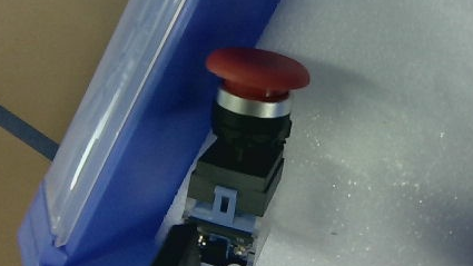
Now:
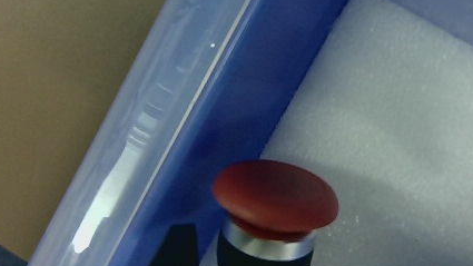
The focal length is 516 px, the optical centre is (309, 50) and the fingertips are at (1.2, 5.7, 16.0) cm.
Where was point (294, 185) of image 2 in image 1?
[274, 61]
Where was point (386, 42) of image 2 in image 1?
out of view
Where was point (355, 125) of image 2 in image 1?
[332, 23]
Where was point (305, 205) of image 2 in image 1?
[282, 73]
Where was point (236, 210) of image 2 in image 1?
[224, 75]
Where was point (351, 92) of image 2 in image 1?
out of view
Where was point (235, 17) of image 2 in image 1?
out of view
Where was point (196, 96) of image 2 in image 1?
out of view
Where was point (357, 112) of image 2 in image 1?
[333, 12]
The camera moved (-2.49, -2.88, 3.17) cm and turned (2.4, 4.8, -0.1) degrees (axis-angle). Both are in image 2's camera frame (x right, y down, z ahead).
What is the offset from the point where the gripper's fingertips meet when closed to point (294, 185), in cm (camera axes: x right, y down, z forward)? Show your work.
Same point in image 1: (274, 61)
Lens distortion: small
Corrected for the turn = (274, 61) rotated by (-2.4, -4.8, 0.1) degrees = (230, 83)
Disparity in y = 83 - 185 = -102 px
Pixels from centre = 83 - 50 = 33 px
Depth = (focal length × move down - pixels from centre × move ahead) / disparity = (516 × (-2.88) - 33 × 3.17) / (-102) = (-1486.08 - 104.61) / (-102) = -1590.69 / (-102) = 15.6 cm
Right of the camera = (x - centre x) × depth / focal length = (294 - 309) × 15.6 / 516 = -0.5 cm
Down from the camera = (y - centre y) × depth / focal length = (185 - 50) × 15.6 / 516 = 4.1 cm
Offset = (right, down, depth) - fingertips = (-0.5, 4.1, 15.6) - (1.2, 5.7, 16.0) = (-1.7, -1.6, -0.4) cm
Would the fingertips close on that exact spot? maybe
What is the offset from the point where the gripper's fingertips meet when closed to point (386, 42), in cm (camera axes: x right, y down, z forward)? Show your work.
Same point in image 1: out of view, so can't triangulate
Depth ≈ 18.2 cm
Right of the camera = (x - centre x) × depth / focal length = (386 - 309) × 18.2 / 516 = 2.7 cm
Down from the camera = (y - centre y) × depth / focal length = (42 - 50) × 18.2 / 516 = -0.3 cm
Offset = (right, down, depth) - fingertips = (2.7, -0.3, 18.2) - (1.2, 5.7, 16.0) = (1.5, -6.0, 2.2) cm
Would the fingertips close on that exact spot? no
